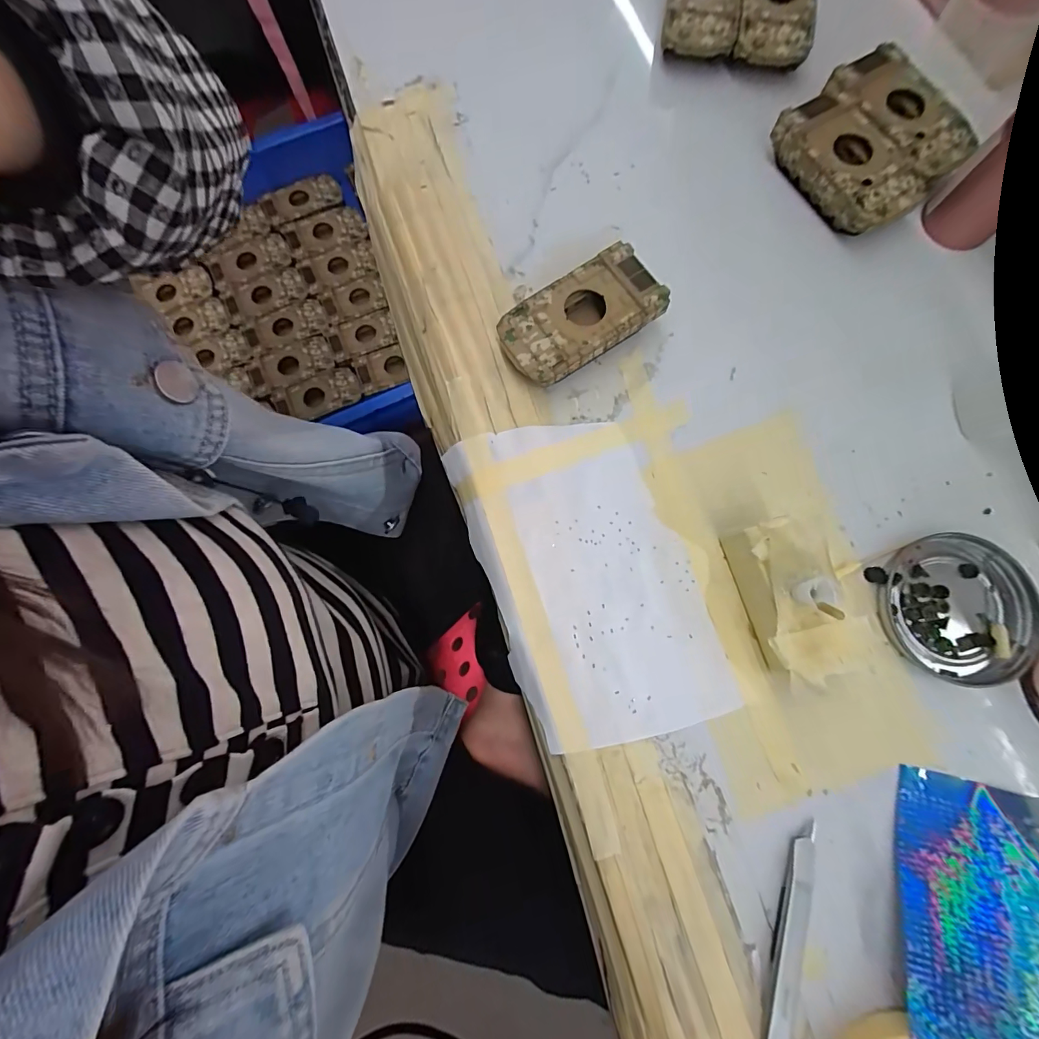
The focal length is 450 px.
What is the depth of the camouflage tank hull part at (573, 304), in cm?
27.3
